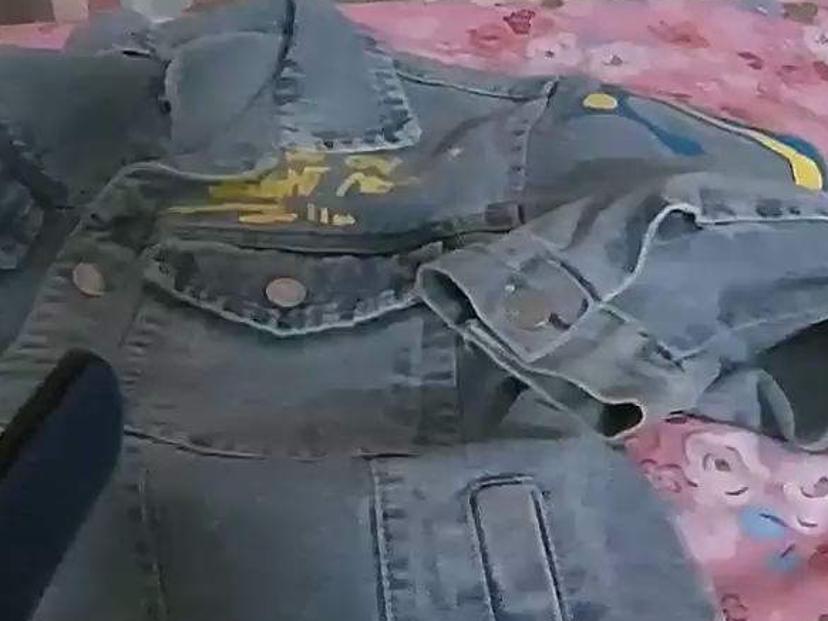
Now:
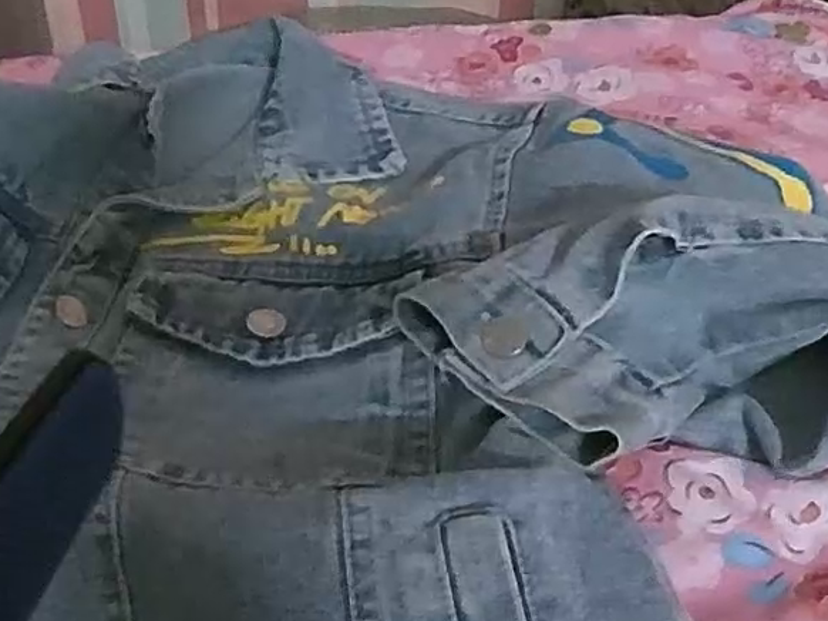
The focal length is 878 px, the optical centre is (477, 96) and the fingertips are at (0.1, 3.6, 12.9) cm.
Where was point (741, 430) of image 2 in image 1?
[756, 404]
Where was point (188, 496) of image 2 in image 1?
[219, 465]
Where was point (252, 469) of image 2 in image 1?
[282, 438]
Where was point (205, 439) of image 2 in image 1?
[232, 408]
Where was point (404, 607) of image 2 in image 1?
[437, 576]
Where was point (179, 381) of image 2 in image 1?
[203, 350]
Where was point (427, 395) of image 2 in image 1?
[450, 365]
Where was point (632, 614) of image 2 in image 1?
[662, 583]
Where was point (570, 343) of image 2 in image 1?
[593, 316]
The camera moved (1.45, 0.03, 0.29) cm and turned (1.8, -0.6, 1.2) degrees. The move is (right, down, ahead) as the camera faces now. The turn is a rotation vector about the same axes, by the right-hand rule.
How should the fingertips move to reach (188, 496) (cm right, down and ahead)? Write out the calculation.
In image 1: (219, 465)
Lens distortion: too large to triangulate
Estimated depth: about 24.0 cm
Right of the camera: about -8.9 cm
Down from the camera: about 12.3 cm
Offset = (right, down, depth) - fingertips = (-8.9, 12.3, 24.0) - (0.1, 3.6, 12.9) = (-9.0, 8.7, 11.1) cm
Between the fingers? no
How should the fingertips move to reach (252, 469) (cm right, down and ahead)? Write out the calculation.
In image 1: (282, 438)
Lens distortion: too large to triangulate
Estimated depth: about 27.3 cm
Right of the camera: about -7.7 cm
Down from the camera: about 12.7 cm
Offset = (right, down, depth) - fingertips = (-7.7, 12.7, 27.3) - (0.1, 3.6, 12.9) = (-7.8, 9.1, 14.4) cm
Between the fingers? no
